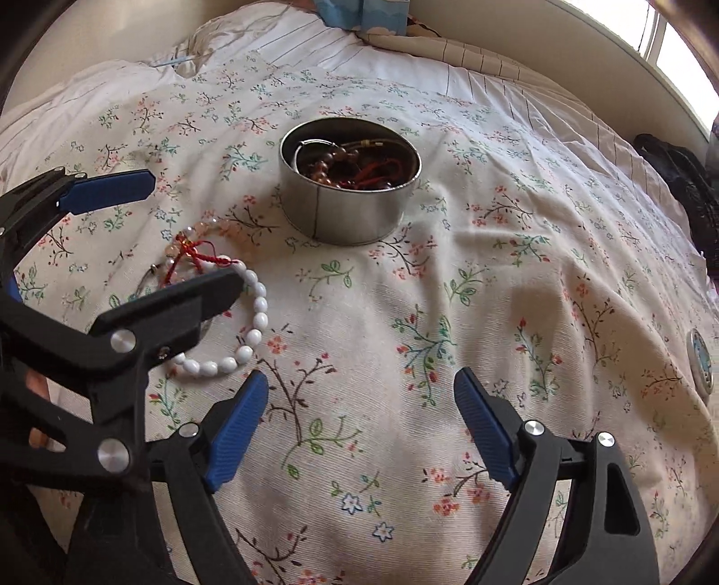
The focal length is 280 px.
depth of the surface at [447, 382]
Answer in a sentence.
From the viewpoint of this photo, the surface at [447, 382] is 13.7 centimetres away.

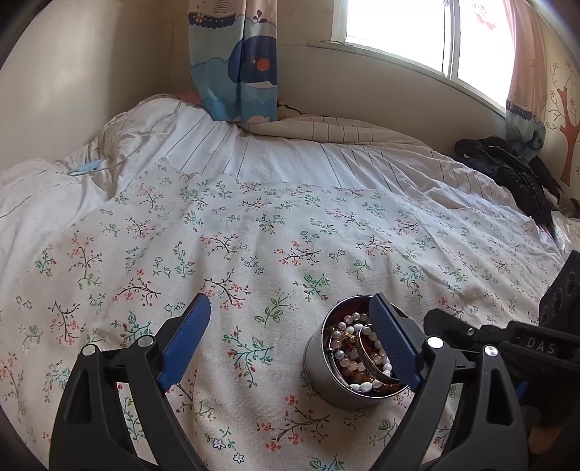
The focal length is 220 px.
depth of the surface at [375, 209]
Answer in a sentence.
From the viewpoint of this photo, the surface at [375, 209] is 42.1 centimetres away.

